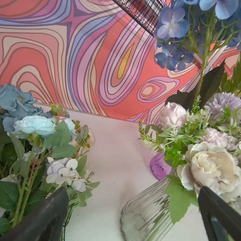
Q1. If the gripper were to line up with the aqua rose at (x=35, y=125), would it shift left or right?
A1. left

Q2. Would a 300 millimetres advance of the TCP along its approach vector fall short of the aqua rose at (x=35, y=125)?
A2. no

